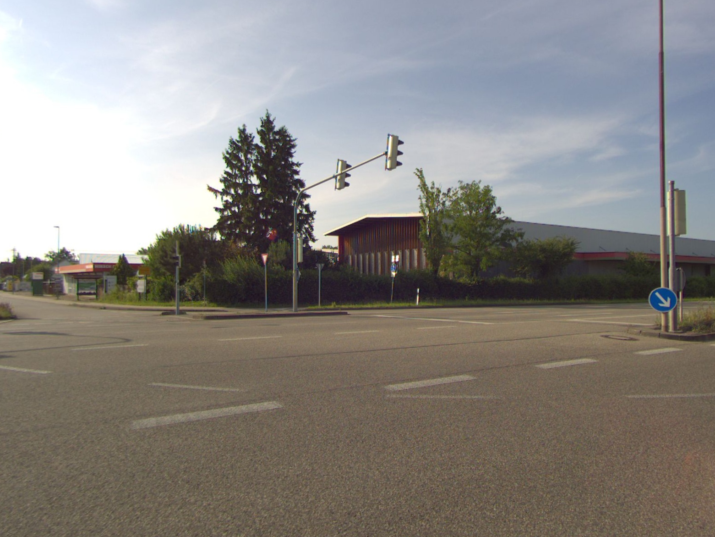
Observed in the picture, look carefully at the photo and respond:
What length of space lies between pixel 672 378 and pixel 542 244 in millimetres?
41597

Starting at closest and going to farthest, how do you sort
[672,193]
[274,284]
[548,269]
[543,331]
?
[543,331] → [672,193] → [274,284] → [548,269]

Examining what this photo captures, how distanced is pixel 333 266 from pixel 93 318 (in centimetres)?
2202

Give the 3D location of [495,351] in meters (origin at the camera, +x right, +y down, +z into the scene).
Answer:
(2.51, 1.45, 8.26)

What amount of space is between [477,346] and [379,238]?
5544 cm

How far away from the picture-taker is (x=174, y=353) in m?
7.76

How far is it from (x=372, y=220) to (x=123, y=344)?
57358 mm

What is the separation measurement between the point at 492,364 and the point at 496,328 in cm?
526

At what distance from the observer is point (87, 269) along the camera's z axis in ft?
196

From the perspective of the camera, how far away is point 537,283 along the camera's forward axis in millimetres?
45261

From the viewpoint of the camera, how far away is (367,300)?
3003cm

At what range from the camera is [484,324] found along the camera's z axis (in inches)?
519

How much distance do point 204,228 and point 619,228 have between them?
205 feet

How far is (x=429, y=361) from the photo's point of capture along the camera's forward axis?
287 inches

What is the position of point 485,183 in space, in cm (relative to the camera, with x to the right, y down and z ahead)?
(1191, -761, 4257)

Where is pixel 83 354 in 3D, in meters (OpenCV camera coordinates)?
(-4.73, 1.42, 7.61)

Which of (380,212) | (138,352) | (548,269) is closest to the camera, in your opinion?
(138,352)

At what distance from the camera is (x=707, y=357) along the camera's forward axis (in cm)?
747

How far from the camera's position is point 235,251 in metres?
33.7

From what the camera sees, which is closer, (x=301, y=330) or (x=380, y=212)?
(x=301, y=330)

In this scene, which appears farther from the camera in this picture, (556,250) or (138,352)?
(556,250)

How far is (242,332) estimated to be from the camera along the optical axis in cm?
1119
